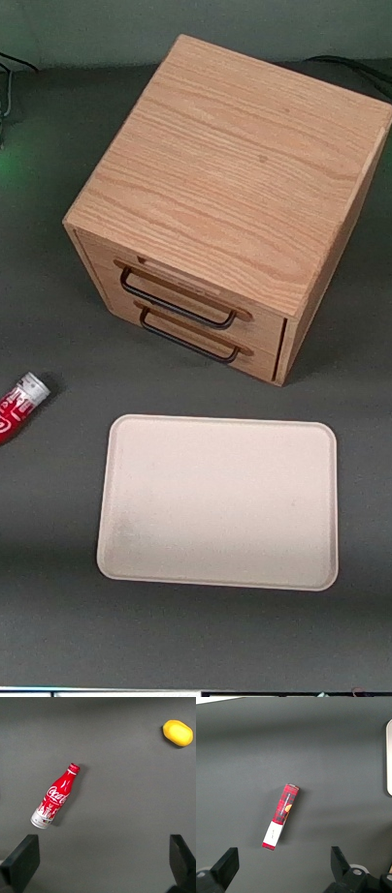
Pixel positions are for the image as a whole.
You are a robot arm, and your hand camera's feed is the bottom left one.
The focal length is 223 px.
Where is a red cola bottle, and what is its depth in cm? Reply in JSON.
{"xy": [56, 797], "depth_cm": 57.2}
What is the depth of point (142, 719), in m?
0.603
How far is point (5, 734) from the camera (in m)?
0.622
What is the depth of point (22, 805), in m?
0.629
